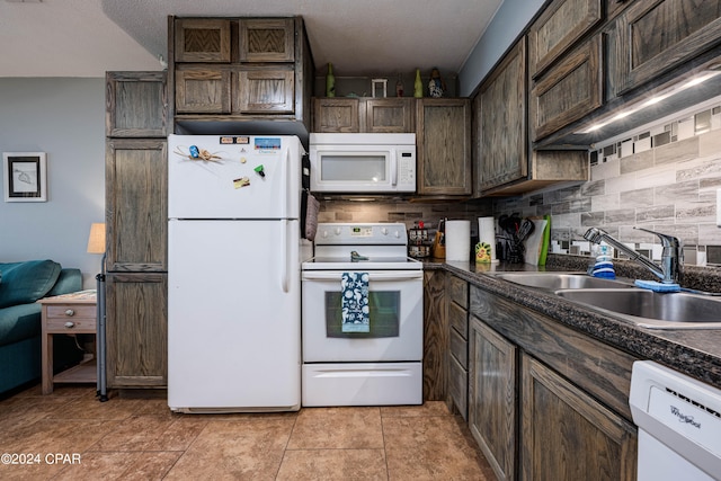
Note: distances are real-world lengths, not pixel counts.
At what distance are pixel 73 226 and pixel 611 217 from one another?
384 centimetres

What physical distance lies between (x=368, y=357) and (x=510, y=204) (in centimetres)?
152

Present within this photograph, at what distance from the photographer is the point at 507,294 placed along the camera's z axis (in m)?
1.21

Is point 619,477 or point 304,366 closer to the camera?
point 619,477

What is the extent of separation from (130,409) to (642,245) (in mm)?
2855

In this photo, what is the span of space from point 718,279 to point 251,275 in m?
1.97

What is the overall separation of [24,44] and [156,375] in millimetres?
2543

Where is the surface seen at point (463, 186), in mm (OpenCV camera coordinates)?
(761, -399, 2559)

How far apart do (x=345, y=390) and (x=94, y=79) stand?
3.29 m

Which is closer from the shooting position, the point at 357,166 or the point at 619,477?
the point at 619,477

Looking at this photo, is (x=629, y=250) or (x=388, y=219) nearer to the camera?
(x=629, y=250)

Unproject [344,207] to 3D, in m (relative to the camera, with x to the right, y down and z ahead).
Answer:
(-0.13, -0.27, 2.85)

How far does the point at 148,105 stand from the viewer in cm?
219

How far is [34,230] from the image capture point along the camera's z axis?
2.96 m

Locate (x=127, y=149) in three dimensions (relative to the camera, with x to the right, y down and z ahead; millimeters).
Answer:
(-1470, -577, 2189)

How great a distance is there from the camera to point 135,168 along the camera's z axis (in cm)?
220

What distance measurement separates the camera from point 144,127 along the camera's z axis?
2195 millimetres

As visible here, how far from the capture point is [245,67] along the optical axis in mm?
2152

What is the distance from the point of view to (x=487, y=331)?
4.81 feet

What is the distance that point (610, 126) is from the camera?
4.52 feet

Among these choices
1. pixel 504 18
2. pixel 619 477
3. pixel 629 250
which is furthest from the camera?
pixel 504 18

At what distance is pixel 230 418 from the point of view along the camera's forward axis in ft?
6.66

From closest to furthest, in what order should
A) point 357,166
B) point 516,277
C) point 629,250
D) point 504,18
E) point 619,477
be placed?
point 619,477, point 629,250, point 516,277, point 504,18, point 357,166
